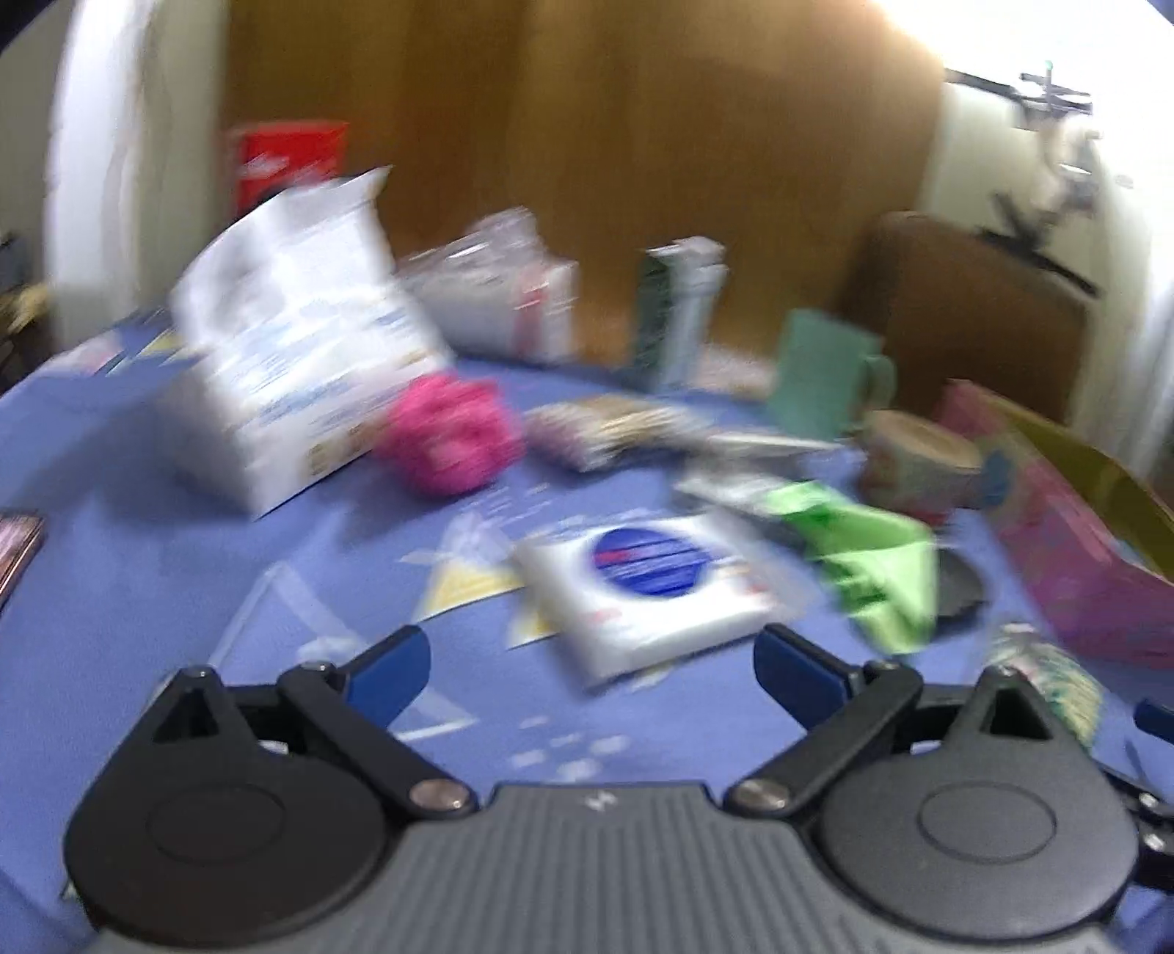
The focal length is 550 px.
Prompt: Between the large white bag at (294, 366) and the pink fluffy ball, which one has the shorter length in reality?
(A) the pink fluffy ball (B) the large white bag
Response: A

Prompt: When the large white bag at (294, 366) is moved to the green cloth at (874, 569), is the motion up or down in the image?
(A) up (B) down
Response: B

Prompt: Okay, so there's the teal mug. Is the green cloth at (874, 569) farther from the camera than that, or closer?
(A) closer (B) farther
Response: A

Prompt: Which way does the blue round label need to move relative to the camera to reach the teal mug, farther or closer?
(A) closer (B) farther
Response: B

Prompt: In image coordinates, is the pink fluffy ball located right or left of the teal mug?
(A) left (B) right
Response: A

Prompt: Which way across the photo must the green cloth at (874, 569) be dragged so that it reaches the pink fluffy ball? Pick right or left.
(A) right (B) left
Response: B

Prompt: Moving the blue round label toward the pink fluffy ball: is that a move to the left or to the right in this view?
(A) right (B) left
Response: B

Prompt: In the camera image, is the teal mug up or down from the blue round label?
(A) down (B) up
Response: B

